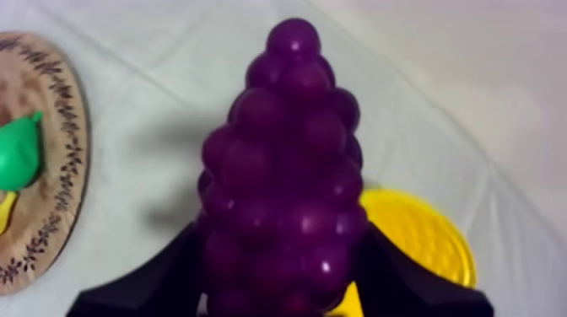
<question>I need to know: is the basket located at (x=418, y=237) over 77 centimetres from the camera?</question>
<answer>no</answer>
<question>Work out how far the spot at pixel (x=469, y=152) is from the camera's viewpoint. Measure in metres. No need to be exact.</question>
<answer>0.41 metres</answer>
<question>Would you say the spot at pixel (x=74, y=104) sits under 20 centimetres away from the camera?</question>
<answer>no</answer>
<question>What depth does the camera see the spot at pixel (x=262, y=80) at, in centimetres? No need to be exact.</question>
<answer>10 centimetres</answer>
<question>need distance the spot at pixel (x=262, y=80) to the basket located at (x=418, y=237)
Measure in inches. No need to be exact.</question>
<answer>11 inches</answer>
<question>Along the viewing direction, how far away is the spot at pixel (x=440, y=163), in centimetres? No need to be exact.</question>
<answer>40 centimetres</answer>
